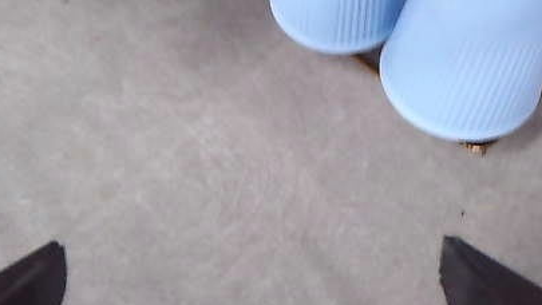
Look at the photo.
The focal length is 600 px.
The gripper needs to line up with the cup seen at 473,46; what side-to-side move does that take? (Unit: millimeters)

right 92 millimeters

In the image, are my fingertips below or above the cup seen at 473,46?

below

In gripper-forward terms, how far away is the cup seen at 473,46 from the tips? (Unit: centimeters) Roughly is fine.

14 centimeters

